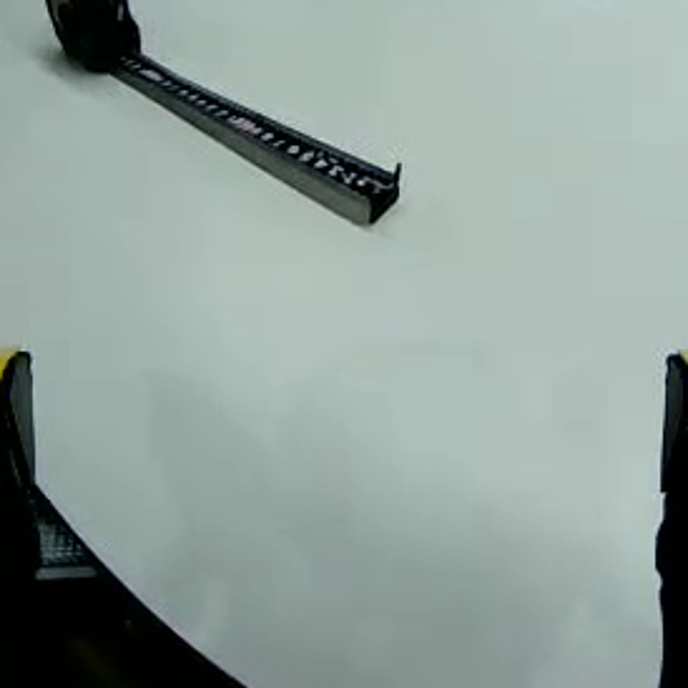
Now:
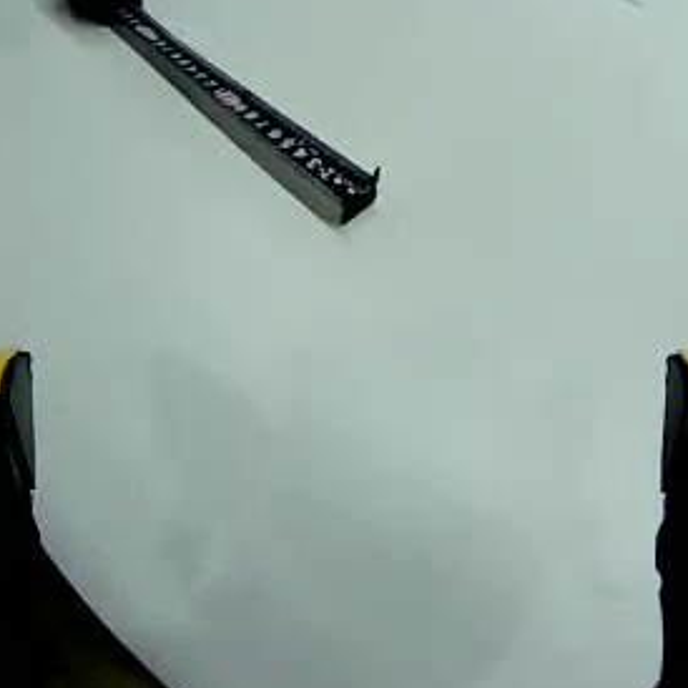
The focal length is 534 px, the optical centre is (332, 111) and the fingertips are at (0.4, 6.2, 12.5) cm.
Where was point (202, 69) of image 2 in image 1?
[211, 101]
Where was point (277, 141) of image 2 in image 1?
[296, 156]
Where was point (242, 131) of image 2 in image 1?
[260, 152]
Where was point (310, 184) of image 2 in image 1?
[334, 190]
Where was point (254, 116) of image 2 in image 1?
[270, 137]
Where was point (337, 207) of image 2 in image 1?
[365, 207]
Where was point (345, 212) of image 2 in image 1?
[373, 211]
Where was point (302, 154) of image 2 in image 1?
[323, 164]
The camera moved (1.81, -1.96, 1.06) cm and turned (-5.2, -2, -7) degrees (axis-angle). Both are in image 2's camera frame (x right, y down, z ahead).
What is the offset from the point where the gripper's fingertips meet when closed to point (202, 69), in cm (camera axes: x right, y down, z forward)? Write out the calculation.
Match in image 1: (211, 101)
Lens distortion: small
With the camera's turn undone = (211, 101) rotated by (5.2, 2, 7) degrees = (235, 39)
Parallax in x = 235 - 202 = 33 px
Pixels from centre = 235 - 332 = -97 px
Depth = (focal length · move right - pixels from centre · move ahead) / parallax = (534 · 1.81 - (-97) · 1.06) / 33 = (966.54 - (-102.82)) / 33 = 1069.36 / 33 = 32.4 cm
Right of the camera ≈ -8.1 cm
Down from the camera ≈ -2.6 cm
Offset = (right, down, depth) - fingertips = (-8.1, -2.6, 32.4) - (0.4, 6.2, 12.5) = (-8.5, -8.8, 19.9) cm
If I closed now, would that point be between the fingertips? no
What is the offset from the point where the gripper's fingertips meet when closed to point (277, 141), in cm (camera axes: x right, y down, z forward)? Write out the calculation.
Match in image 1: (296, 156)
Lens distortion: small
With the camera's turn undone = (296, 156) rotated by (5.2, 2, 7) degrees = (313, 104)
Parallax in y = 104 - 141 = -37 px
Pixels from centre = 104 - 111 = -7 px
Depth = (focal length · move down - pixels from centre · move ahead) / parallax = (534 · (-1.96) - (-7) · 1.06) / (-37) = (-1046.64 - (-7.42)) / (-37) = -1039.22 / (-37) = 28.1 cm
Right of the camera = (x - centre x) · depth / focal length = (277 - 332) · 28.1 / 534 = -2.9 cm
Down from the camera = (y - centre y) · depth / focal length = (141 - 111) · 28.1 / 534 = 1.6 cm
Offset = (right, down, depth) - fingertips = (-2.9, 1.6, 28.1) - (0.4, 6.2, 12.5) = (-3.3, -4.6, 15.6) cm
If I closed now, would that point be between the fingertips? no
